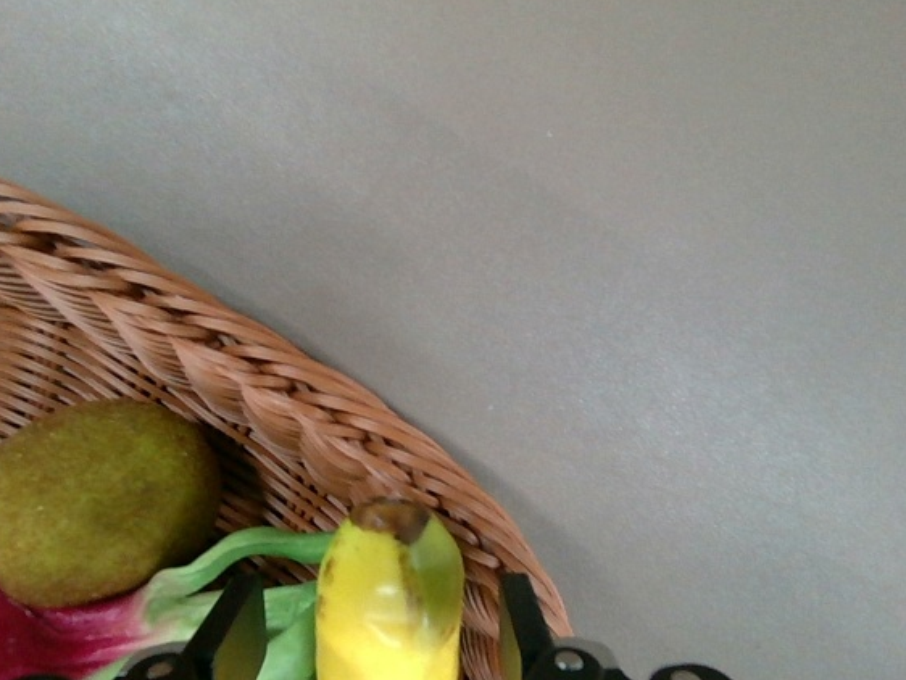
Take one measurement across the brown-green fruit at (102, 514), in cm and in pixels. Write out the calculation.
Real span ≈ 5.7 cm
Edge pixels: (48, 415), (140, 583)
Apparent span = √((140 − 48)² + (583 − 415)²) = 192 px
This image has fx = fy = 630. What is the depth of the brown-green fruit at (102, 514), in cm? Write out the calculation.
Distance from the camera = focal length × real span / apparent span = 630 × 5.7 / 192 = 18.7 cm
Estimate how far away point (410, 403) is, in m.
0.225
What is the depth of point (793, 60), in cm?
21.0
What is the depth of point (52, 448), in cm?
17.5
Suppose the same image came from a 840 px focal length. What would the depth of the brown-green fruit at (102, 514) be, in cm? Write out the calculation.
Distance from the camera = focal length × real span / apparent span = 840 × 5.7 / 192 = 24.9 cm
